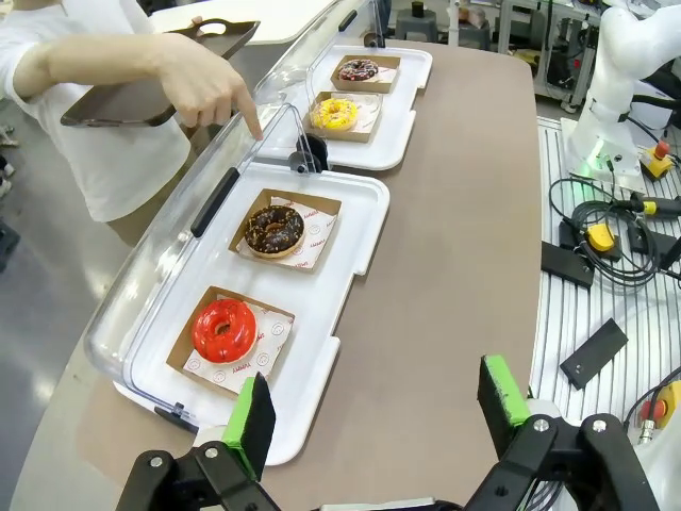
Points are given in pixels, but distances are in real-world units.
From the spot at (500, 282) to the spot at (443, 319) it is 0.11 metres.
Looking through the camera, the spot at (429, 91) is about 0.80 metres away.
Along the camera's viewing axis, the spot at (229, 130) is 0.51 metres out.
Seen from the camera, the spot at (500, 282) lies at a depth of 0.52 metres.
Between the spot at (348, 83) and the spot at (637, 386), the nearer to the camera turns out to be the spot at (637, 386).
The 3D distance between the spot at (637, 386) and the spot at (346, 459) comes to 0.55 metres.
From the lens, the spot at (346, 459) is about 0.42 metres away.
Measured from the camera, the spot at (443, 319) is 0.50 metres away.
